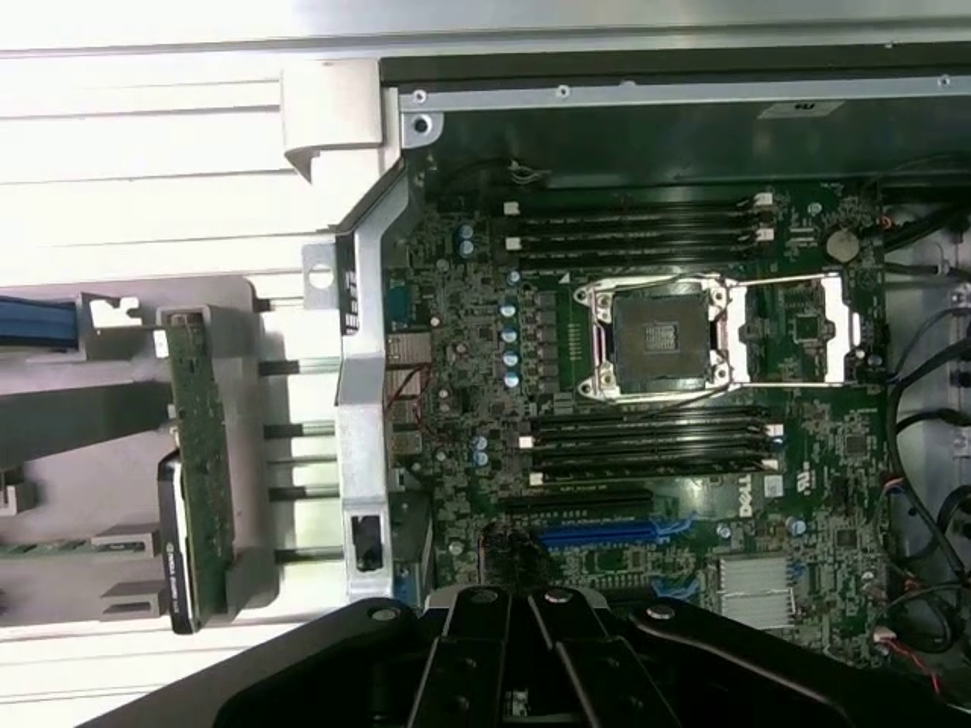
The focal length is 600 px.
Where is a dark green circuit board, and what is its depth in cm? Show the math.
Position in the image: (201, 420)
Opposite edges: (188, 311), (216, 613)
Size in pixels = sqrt((216 - 188)^2 + (613 - 311)^2) = 303 px
Actual size: about 16.4 cm
Distance from the camera = focal length * actual size / size in pixels = 600 * 16.4 / 303 = 32.5 cm
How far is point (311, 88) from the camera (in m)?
0.20
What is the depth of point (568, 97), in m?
0.20
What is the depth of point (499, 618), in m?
0.10
